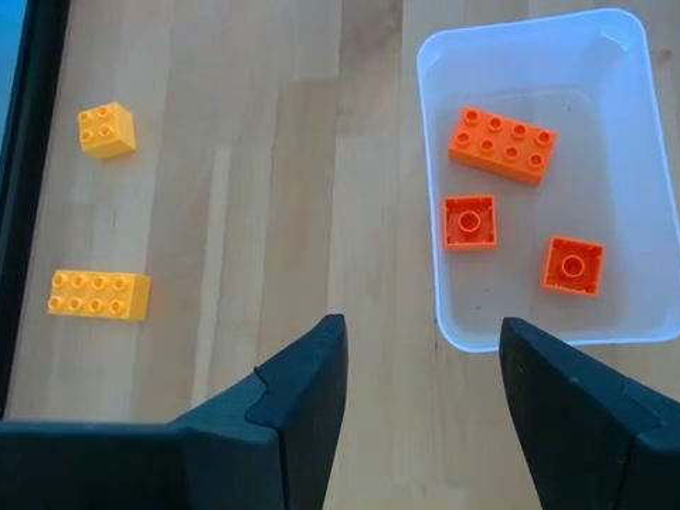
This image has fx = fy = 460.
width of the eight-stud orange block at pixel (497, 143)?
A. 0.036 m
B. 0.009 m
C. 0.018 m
A. 0.036 m
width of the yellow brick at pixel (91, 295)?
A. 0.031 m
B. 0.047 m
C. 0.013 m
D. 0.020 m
A. 0.031 m
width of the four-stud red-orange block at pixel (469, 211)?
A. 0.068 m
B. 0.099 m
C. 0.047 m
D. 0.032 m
D. 0.032 m
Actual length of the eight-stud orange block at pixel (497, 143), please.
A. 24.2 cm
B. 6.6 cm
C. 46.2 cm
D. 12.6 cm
B. 6.6 cm
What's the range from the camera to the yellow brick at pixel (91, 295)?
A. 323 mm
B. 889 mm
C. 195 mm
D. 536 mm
A. 323 mm
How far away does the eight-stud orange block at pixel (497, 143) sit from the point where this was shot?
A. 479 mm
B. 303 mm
B. 303 mm
